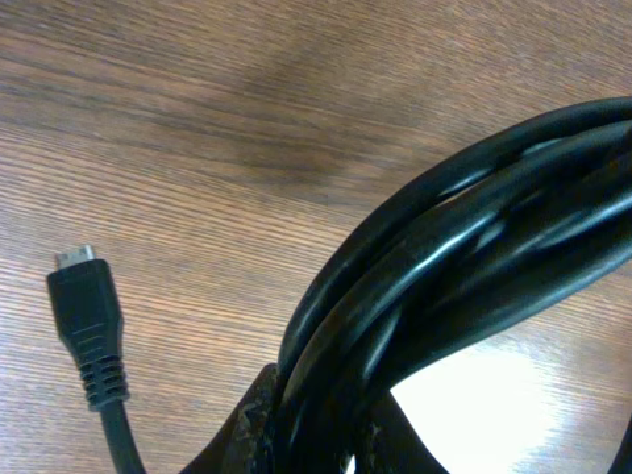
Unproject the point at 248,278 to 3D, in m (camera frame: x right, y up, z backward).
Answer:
(-0.029, -0.018, -0.187)

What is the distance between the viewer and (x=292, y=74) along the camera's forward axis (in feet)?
0.56

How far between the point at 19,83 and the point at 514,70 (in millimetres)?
199

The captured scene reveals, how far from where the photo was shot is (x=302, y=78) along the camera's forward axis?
0.17 metres

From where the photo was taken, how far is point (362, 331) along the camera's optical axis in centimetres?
7.6

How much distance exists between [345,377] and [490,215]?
3.8 centimetres

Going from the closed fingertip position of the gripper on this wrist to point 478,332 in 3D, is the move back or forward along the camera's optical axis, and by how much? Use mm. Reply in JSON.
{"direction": "back", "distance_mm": 22}

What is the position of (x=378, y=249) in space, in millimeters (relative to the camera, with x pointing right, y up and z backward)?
(12, -2, -82)

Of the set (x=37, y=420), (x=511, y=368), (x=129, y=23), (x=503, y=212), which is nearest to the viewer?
(x=503, y=212)

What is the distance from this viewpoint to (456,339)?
0.07m

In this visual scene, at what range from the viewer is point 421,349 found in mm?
76

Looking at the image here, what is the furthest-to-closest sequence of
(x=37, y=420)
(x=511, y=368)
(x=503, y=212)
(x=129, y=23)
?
(x=511, y=368) → (x=37, y=420) → (x=129, y=23) → (x=503, y=212)

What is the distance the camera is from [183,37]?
0.16m

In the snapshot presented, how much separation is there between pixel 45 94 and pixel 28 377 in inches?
4.52

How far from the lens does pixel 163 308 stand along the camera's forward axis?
0.601 feet

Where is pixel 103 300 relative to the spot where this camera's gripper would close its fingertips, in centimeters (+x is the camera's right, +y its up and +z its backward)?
(-5.1, 1.9, -0.5)

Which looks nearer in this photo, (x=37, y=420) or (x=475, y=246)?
(x=475, y=246)

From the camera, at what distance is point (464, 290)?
0.07m

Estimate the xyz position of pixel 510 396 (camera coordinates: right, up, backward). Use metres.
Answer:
(0.104, -0.086, -0.225)

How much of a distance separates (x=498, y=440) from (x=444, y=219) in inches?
8.21

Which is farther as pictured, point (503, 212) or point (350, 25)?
point (350, 25)

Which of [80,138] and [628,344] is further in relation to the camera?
[628,344]

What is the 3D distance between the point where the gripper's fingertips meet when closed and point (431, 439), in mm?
157

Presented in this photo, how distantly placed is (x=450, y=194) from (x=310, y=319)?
37 millimetres

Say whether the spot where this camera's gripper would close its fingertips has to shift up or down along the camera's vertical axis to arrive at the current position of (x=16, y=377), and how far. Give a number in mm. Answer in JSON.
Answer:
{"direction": "down", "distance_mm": 24}

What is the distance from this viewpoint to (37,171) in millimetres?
164

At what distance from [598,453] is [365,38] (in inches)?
10.47
